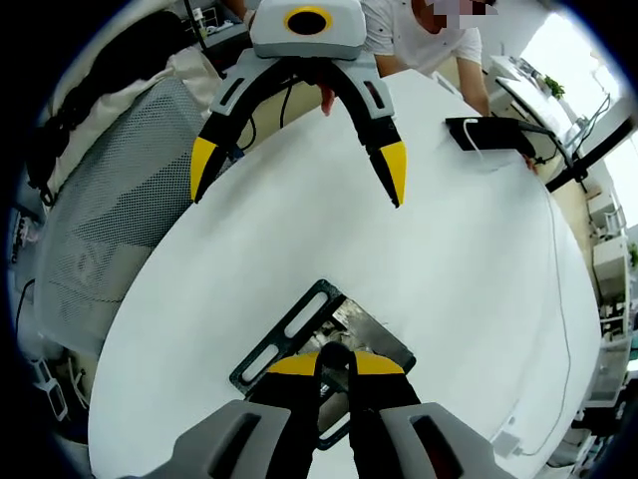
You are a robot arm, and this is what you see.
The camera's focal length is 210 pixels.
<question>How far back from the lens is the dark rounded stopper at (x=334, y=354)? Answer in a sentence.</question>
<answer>As far as I can tell, the dark rounded stopper at (x=334, y=354) is 11.9 cm from the camera.</answer>
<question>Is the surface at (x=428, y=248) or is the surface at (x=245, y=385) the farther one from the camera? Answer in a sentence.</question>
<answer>Depth comparison of the surface at (x=428, y=248) and the surface at (x=245, y=385): the farther is the surface at (x=428, y=248).</answer>
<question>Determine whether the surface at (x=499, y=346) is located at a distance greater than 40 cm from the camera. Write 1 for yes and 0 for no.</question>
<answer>0</answer>
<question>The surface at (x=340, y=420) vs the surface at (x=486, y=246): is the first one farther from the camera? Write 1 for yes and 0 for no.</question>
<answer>0</answer>
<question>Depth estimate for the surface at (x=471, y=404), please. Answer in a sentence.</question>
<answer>From the lens, the surface at (x=471, y=404) is about 18.0 cm away.</answer>
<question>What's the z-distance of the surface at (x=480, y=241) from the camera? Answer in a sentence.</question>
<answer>The estimated depth of the surface at (x=480, y=241) from the camera is 23.6 cm.</answer>
